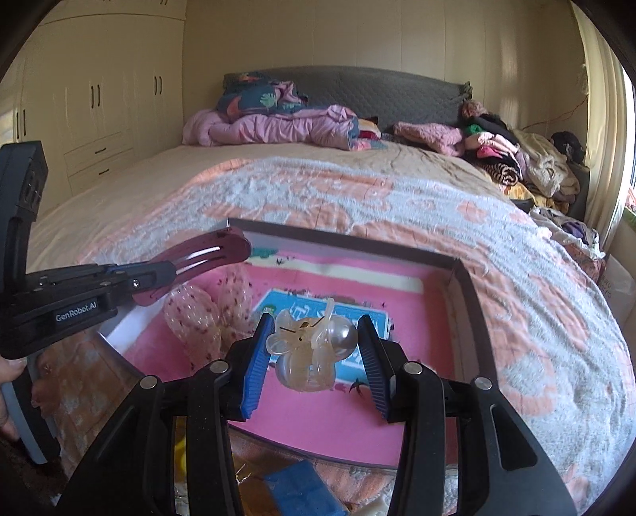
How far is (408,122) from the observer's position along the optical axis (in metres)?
1.564

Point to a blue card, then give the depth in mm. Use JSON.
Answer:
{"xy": [302, 308], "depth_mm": 228}

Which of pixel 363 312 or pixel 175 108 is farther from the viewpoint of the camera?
pixel 175 108

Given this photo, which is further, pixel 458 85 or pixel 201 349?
pixel 458 85

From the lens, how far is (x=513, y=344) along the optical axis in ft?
0.591

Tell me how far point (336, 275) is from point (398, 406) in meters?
0.213

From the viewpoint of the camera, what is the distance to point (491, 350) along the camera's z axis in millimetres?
143

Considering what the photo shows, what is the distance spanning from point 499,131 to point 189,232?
5.896 feet

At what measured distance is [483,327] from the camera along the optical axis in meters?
0.166

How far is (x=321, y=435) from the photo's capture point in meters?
0.131

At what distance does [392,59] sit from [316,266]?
7.239 ft

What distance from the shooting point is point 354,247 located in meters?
0.285

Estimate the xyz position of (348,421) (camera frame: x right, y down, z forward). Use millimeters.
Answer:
(22, 110, 140)

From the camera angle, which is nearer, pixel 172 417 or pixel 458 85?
pixel 172 417

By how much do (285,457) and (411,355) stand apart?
0.424 ft

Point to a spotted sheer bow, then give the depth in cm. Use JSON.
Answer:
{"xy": [206, 314], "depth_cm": 17.4}

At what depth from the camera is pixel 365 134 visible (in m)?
1.447

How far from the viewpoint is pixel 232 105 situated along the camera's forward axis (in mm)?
1164

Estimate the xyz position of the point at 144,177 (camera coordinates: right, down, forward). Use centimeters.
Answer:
(-66.6, -32.2, 73.1)
